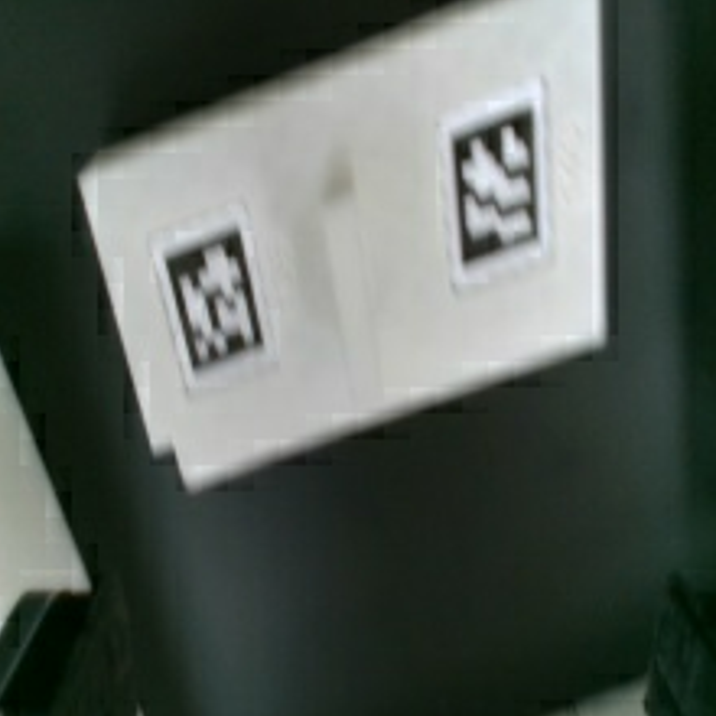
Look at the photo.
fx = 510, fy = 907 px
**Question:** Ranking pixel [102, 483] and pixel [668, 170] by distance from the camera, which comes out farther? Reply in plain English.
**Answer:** Pixel [102, 483] sits farther back.

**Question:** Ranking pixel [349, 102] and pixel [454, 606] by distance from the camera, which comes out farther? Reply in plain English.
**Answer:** Pixel [454, 606] sits farther back.

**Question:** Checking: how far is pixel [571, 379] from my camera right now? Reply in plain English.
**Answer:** Close to 15.5 cm.

